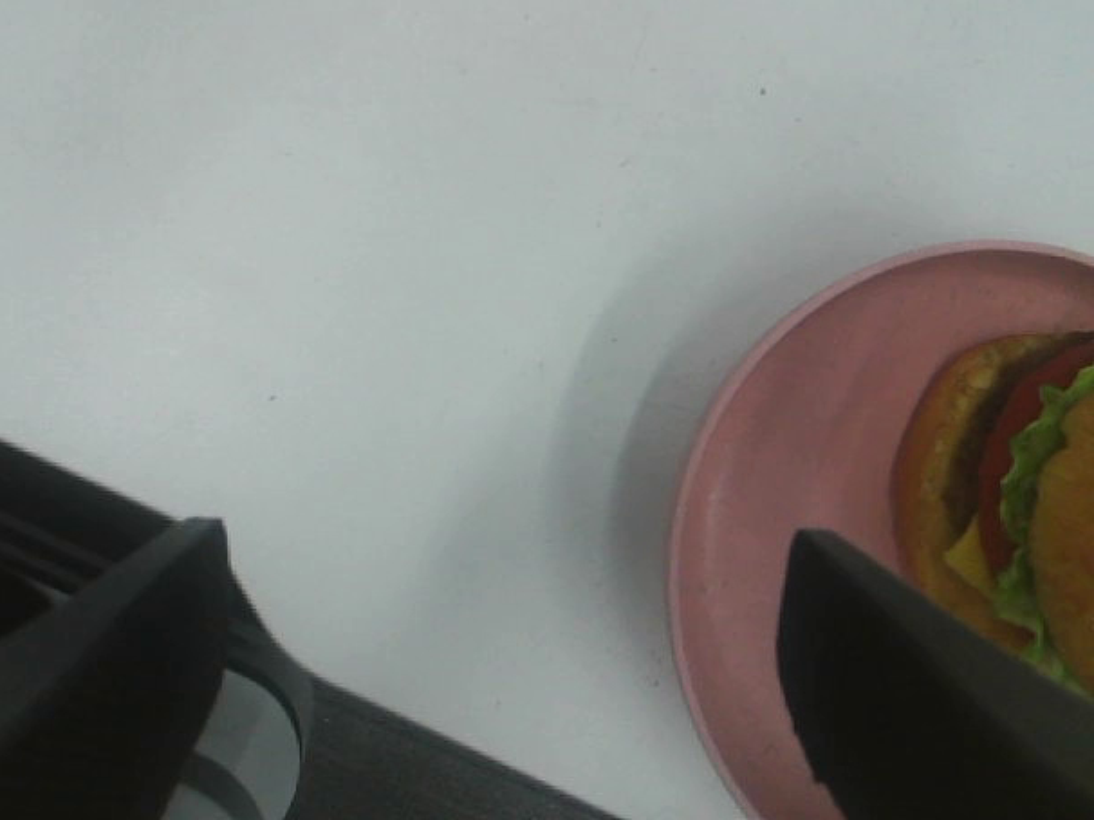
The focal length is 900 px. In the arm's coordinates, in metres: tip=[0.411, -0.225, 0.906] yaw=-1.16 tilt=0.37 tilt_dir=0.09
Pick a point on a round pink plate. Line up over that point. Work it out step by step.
Round pink plate: at (788, 477)
Going straight down, the gripper lands at: (443, 451)
Offset right in the image ≈ 0.107 m
Offset up in the image ≈ -0.008 m
Image right, in the arm's axes = (cos(yaw), sin(yaw)) = (cos(-1.16), sin(-1.16)) = (0.399, -0.917)
Image up, in the arm's axes = (-sin(yaw), cos(yaw)) = (0.917, 0.399)
Move = offset right × image right + offset up × image up = 0.107 × (0.399, -0.917) + (-0.008) × (0.917, 0.399) = (0.035, -0.101) m
Target = tip + move = (0.411, -0.225) + (0.035, -0.101) = (0.446, -0.326) m
Length of the move = √(0.035² + (-0.101)²) = 0.107 m
Lined up already (within 0.02 m)? 0.107 ≥ 0.02, so no
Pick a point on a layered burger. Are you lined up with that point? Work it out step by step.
Layered burger: at (1022, 497)
Going straight down, the gripper lands at: (443, 451)
Offset right in the image ≈ 0.135 m
Offset up in the image ≈ -0.004 m
Image right, in the arm's axes = (cos(yaw), sin(yaw)) = (cos(-1.16), sin(-1.16)) = (0.399, -0.917)
Image up, in the arm's axes = (-sin(yaw), cos(yaw)) = (0.917, 0.399)
Move = offset right × image right + offset up × image up = 0.135 × (0.399, -0.917) + (-0.004) × (0.917, 0.399) = (0.050, -0.125) m
Target = tip + move = (0.411, -0.225) + (0.050, -0.125) = (0.461, -0.350) m
Length of the move = √(0.050² + (-0.125)²) = 0.135 m
Lined up (within 0.02 m)? 0.135 ≥ 0.02, so no
